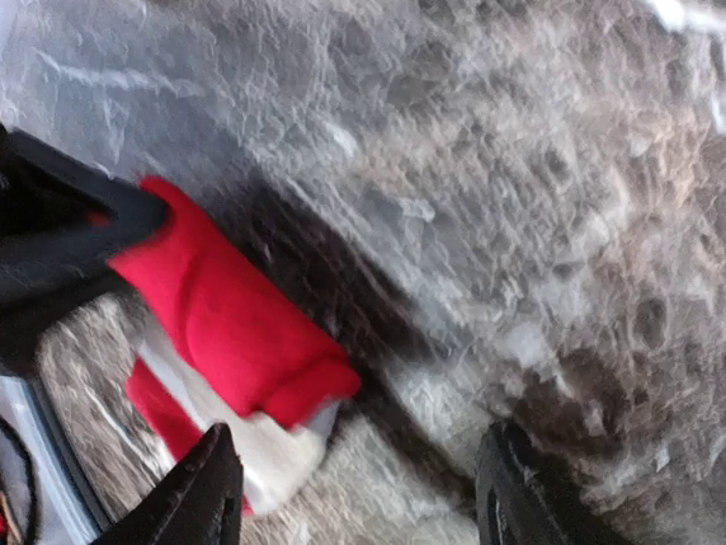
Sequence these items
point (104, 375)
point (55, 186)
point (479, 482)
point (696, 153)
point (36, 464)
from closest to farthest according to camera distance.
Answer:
1. point (696, 153)
2. point (479, 482)
3. point (55, 186)
4. point (104, 375)
5. point (36, 464)

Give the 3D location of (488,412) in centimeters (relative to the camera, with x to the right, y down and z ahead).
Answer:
(2.9, 3.3, 9.7)

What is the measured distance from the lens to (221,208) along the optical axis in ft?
0.460

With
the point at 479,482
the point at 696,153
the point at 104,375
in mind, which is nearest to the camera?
the point at 696,153

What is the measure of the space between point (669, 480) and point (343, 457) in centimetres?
8.7

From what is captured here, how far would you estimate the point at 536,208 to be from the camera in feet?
0.293

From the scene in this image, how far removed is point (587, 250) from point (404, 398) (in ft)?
0.187

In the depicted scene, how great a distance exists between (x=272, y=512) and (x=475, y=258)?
110 millimetres

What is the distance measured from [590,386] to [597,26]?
0.081 m

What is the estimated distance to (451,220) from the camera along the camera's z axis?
0.327 feet

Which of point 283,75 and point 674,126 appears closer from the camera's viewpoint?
point 674,126

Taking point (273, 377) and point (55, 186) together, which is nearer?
point (273, 377)

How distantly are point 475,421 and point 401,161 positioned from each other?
0.216 ft

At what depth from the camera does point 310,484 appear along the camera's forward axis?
12.5cm

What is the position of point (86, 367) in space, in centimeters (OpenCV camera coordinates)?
(-15.5, 5.5, 20.8)

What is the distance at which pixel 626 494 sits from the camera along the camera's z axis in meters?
0.079

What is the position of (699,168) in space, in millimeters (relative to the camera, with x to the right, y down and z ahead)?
(70, -21, 70)

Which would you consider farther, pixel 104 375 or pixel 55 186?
pixel 104 375

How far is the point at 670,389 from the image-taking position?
7.5 cm

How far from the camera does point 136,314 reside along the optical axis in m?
0.174

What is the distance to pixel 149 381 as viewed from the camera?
0.144m

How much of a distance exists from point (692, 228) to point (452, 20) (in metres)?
0.075

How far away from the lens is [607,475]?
81mm
